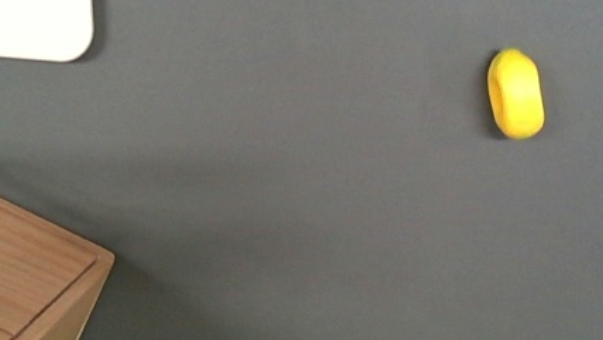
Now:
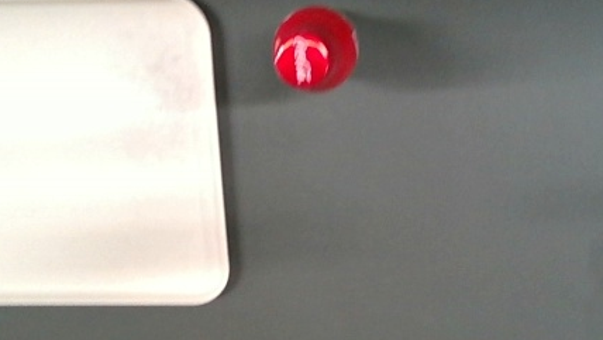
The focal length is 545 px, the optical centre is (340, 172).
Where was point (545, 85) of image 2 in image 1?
out of view
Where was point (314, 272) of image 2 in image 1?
[173, 43]
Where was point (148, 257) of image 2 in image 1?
[20, 13]
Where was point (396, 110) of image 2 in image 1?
out of view
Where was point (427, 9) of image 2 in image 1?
out of view
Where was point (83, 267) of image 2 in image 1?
out of view
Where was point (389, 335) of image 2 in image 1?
[240, 114]
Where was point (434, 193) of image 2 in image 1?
out of view
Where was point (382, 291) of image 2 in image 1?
[235, 68]
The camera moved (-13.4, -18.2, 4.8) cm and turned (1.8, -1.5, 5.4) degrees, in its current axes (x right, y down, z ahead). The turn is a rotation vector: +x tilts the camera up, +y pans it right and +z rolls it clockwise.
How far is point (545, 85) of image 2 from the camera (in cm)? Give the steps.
In image 1: out of view, so can't triangulate
Depth by eye ≈ 43.5 cm
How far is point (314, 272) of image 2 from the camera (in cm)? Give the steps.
In image 1: (173, 43)
Lens distortion: small
With the camera's turn undone = (173, 43) rotated by (-1.8, 1.5, -5.4) degrees = (179, 77)
Disparity in y = 77 - 272 = -195 px
Pixels from centre = 77 - 172 = -95 px
Depth = (focal length * move down - pixels from centre * move ahead) / disparity = (545 * (-18.2) - (-95) * 4.8) / (-195) = (-9919 - (-456)) / (-195) = -9463 / (-195) = 48.5 cm
